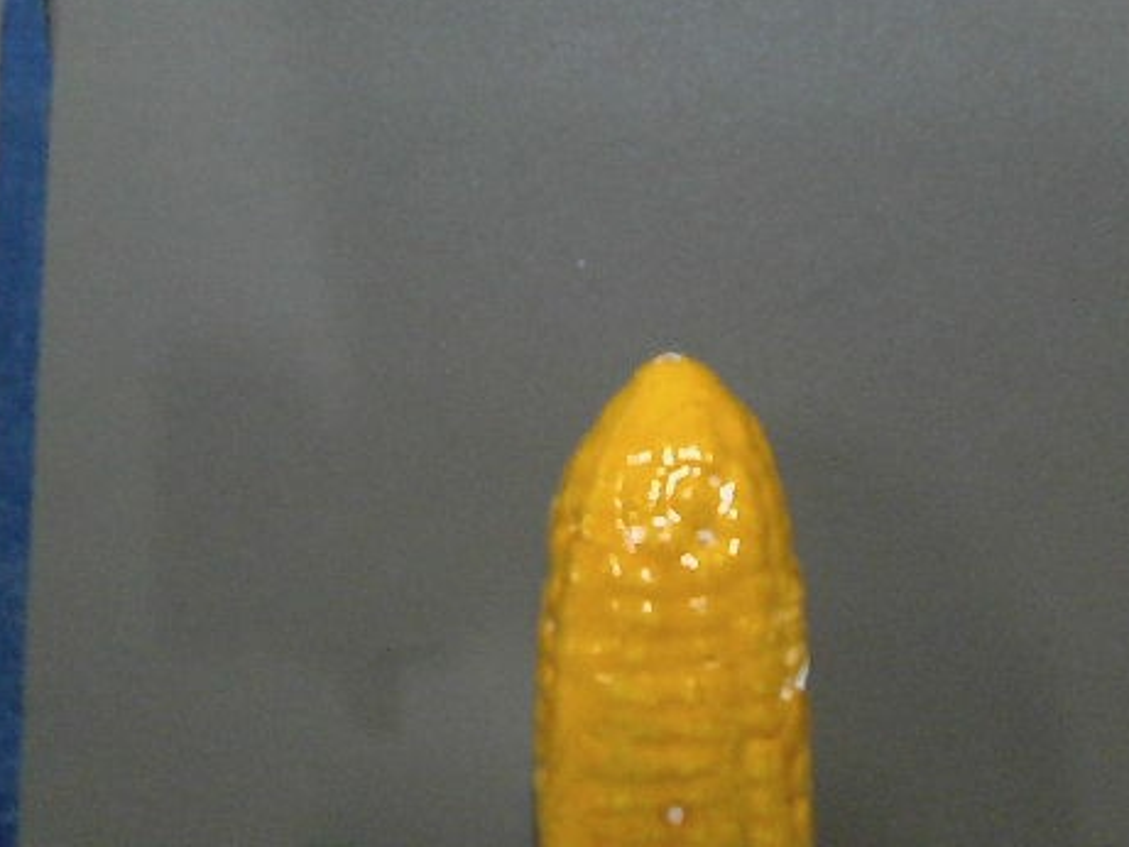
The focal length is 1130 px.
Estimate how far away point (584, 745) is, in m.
0.141
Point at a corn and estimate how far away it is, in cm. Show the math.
Position in the image: (672, 649)
Opposite edges: (542, 600), (804, 600)
Apparent size = 804 − 542 = 262 px
True size ≈ 3.4 cm
Distance from the camera = focal length × true size / apparent size = 1130 × 3.4 / 262 = 14.7 cm
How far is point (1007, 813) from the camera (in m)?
0.181
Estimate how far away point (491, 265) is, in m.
0.188
